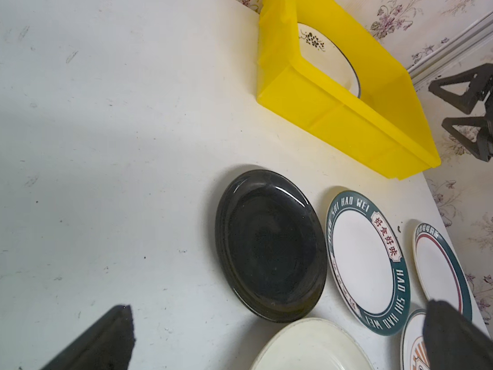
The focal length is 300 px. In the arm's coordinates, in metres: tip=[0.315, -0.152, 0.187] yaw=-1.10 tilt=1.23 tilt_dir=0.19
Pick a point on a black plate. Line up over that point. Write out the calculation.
Black plate: at (271, 242)
Spot straight below the gripper: (114, 367)
Gap right in the image ≈ 0.125 m
Gap up in the image ≈ 0.109 m
Image right, in the arm's axes = (cos(yaw), sin(yaw)) = (cos(-1.10), sin(-1.10)) = (0.454, -0.891)
Image up, in the arm's axes = (-sin(yaw), cos(yaw)) = (0.891, 0.454)
Move = gap right × image right + gap up × image up = 0.125 × (0.454, -0.891) + 0.109 × (0.891, 0.454) = (0.154, -0.062) m
Target = tip + move = (0.315, -0.152) + (0.154, -0.062) = (0.469, -0.214) m
Length of the move = √(0.154² + (-0.062)²) = 0.166 m
Lined up to begin with (within 0.02 m)? 0.166 ≥ 0.02, so no
